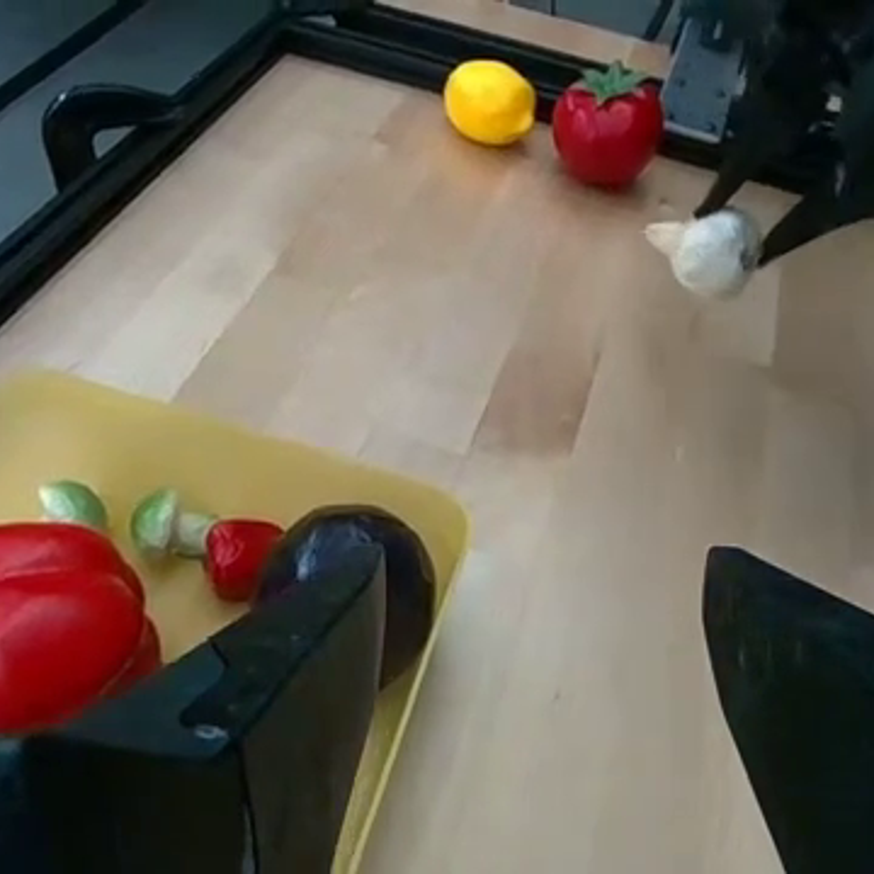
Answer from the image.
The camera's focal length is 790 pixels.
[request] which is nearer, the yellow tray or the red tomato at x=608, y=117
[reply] yellow tray
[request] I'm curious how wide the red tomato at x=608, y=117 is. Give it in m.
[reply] 0.073
